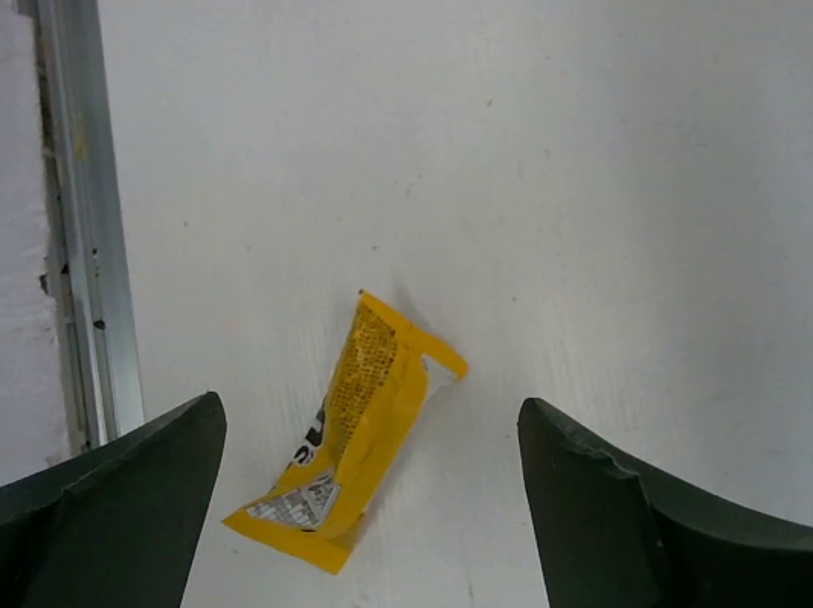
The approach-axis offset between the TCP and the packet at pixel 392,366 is 7.0 cm.
